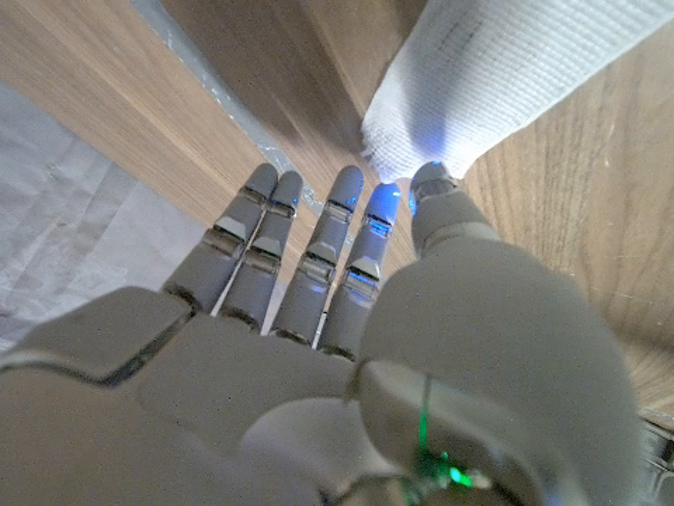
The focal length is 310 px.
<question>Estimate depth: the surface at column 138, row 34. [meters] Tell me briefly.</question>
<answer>Roughly 0.151 metres.</answer>
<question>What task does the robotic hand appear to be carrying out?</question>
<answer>Grasping or moving a piece of white fabric</answer>
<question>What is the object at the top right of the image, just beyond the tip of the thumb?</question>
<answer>A white, textured fabric item</answer>
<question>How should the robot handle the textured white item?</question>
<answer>It should pinch the fabric gently between the thumb and fingertips and lift it slowly, so that it does not slip or snag.</answer>
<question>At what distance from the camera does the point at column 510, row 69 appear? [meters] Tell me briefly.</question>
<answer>Somewhere near 0.106 metres.</answer>
